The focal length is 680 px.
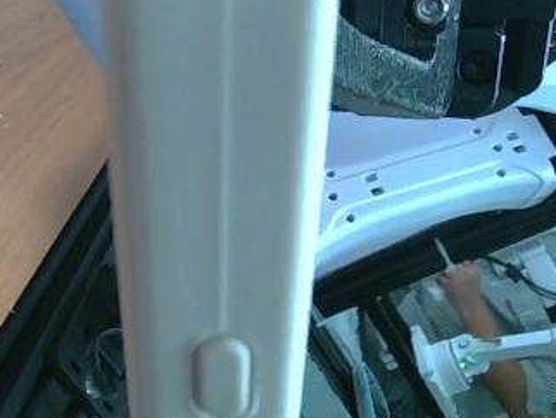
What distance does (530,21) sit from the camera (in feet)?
0.51

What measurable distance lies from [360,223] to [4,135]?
0.865 feet

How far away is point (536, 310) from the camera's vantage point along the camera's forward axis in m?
0.81

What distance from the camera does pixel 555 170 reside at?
0.47 m

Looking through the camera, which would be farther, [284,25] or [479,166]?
[479,166]

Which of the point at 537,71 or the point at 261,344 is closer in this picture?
the point at 261,344

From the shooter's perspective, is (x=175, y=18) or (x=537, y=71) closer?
(x=175, y=18)

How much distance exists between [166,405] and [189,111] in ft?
0.08

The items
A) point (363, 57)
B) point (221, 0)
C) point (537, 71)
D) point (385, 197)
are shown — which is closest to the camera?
point (221, 0)

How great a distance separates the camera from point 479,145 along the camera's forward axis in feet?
1.55

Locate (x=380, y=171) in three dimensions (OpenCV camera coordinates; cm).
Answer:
(6.8, -2.5, 46.7)

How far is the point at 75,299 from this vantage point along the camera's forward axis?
0.47m

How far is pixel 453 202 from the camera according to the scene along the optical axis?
1.514 ft

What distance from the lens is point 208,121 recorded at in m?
0.04

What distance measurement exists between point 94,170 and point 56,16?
182mm

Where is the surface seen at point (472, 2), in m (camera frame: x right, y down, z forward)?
(0.042, -0.045, 0.153)

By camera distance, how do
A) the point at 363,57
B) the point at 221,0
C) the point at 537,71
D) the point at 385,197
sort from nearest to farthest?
the point at 221,0, the point at 363,57, the point at 537,71, the point at 385,197

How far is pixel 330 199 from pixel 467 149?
9.9cm

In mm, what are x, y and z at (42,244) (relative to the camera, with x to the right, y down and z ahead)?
(-167, 25, 465)

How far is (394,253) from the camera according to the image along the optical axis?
75.2 cm

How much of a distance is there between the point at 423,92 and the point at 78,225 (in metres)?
0.43

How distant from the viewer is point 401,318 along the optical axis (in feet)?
4.57

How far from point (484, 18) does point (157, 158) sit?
0.420 ft
